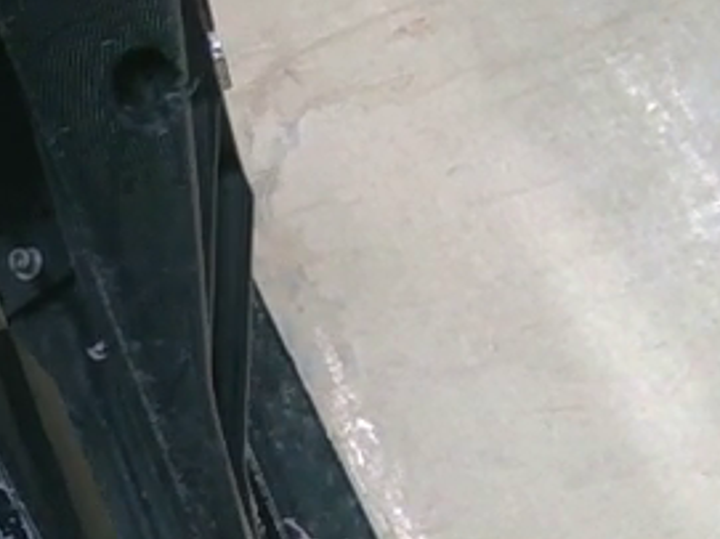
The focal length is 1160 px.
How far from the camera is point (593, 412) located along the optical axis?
0.366 meters

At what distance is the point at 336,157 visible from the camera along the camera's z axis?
1.390 ft

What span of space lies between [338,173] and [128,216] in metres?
0.292

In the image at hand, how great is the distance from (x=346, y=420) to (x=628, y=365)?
93 mm

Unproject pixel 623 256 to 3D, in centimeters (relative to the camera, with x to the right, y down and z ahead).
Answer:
(7.8, -0.3, 37.4)

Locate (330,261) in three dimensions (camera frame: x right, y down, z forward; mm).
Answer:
(-12, -2, 414)

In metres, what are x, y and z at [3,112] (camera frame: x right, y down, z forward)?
(-0.043, -0.019, 0.138)

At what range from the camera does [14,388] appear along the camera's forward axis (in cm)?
13.6

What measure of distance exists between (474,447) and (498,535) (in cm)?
2.9

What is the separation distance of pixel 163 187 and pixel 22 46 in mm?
22

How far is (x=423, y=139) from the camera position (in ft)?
1.351

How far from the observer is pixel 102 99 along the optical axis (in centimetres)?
12.6

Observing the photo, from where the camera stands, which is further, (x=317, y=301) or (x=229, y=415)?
(x=317, y=301)

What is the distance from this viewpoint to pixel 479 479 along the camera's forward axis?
0.374 m

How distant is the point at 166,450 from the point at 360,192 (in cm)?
28.2

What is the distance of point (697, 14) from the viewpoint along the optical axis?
0.384 meters

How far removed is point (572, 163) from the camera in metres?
0.388

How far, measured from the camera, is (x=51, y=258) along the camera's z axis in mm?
144
